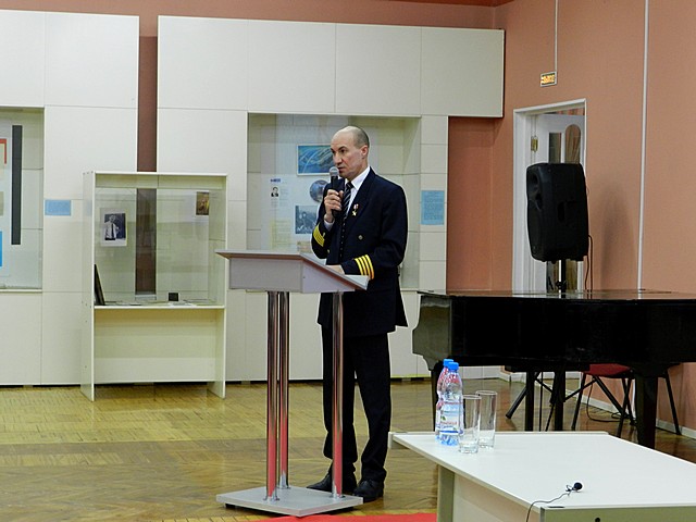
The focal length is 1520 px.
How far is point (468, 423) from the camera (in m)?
3.908
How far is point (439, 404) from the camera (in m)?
4.111
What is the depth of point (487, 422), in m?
3.989
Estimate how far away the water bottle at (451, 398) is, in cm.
408.4
